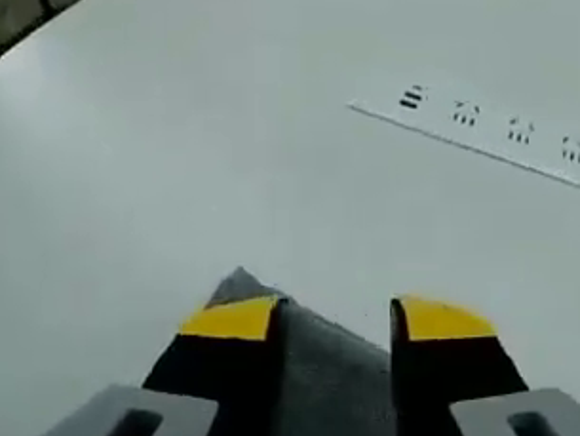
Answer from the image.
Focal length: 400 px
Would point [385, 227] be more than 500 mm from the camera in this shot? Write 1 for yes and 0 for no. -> 0
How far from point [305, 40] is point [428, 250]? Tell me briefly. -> Measured point to point, point [428, 250] and point [305, 40] are 220 mm apart.
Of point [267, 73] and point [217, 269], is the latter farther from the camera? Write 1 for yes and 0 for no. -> 0
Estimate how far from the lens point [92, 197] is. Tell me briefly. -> Point [92, 197] is at a depth of 256 mm.
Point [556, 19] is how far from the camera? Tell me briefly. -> From the lens, point [556, 19] is about 315 mm away.
